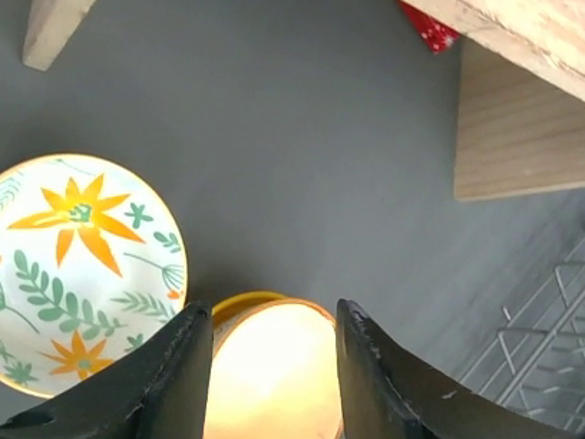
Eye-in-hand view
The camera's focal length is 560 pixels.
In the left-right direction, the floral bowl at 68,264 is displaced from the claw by 12 cm left.
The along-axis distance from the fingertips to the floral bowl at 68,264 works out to 11 cm.
